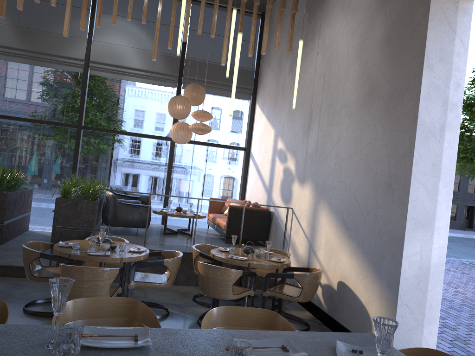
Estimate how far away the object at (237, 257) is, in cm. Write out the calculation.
Edge pixels: (228, 256), (247, 259)
Real span ≈ 24.7 cm
Span in the image = √((247 - 228)² + (259 - 256)²) = 19 px
Focal length ≈ 410 px
Depth = focal length · real span / span in the image = 410 · 24.7 / 19 = 533.0 cm
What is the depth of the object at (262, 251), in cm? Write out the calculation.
Edge pixels: (256, 254), (274, 252)
Real span ≈ 25.4 cm
Span in the image = √((274 - 256)² + (254 - 252)²) = 18 px
Depth = focal length · real span / span in the image = 410 · 25.4 / 18 = 578.6 cm
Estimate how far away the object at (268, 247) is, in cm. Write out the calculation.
Edge pixels: (271, 241), (268, 259)
Real span ≈ 24.2 cm
Span in the image = √((271 - 268)² + (259 - 241)²) = 18 px
Depth = focal length · real span / span in the image = 410 · 24.2 / 18 = 551.2 cm
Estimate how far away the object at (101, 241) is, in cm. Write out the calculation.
Edge pixels: (103, 232), (101, 250)
Real span ≈ 20.5 cm
Span in the image = √((103 - 101)² + (250 - 232)²) = 18 px
Depth = focal length · real span / span in the image = 410 · 20.5 / 18 = 466.9 cm
